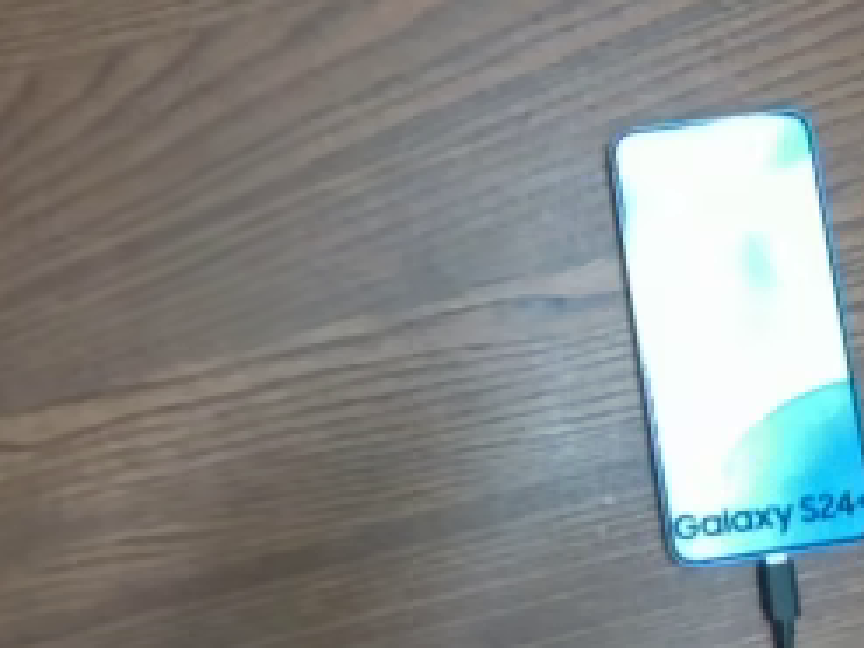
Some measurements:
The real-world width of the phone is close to 73 millimetres.
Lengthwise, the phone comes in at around 157 millimetres.
